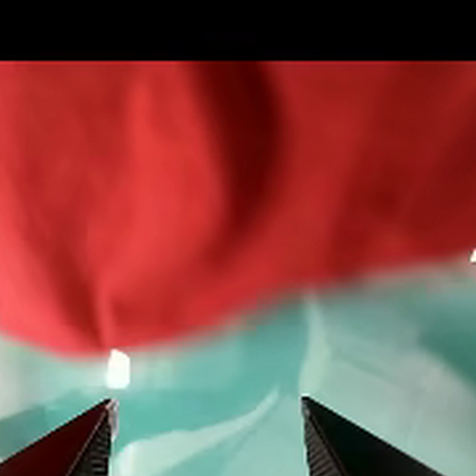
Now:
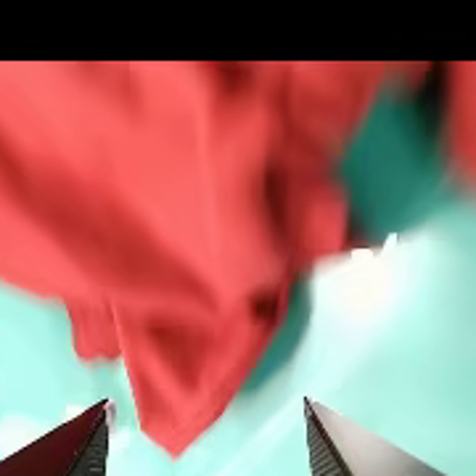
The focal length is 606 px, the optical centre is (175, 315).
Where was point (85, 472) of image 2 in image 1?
on the gripper
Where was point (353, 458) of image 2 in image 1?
on the gripper
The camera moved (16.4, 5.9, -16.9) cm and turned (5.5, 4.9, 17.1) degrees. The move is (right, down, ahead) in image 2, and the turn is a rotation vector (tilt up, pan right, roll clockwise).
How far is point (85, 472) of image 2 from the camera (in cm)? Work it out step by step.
In image 1: it moves with the camera, so can't triangulate
Depth by eye ≈ 16.8 cm
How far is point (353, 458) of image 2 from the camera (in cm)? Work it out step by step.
In image 1: it moves with the camera, so can't triangulate
Depth by eye ≈ 14.9 cm
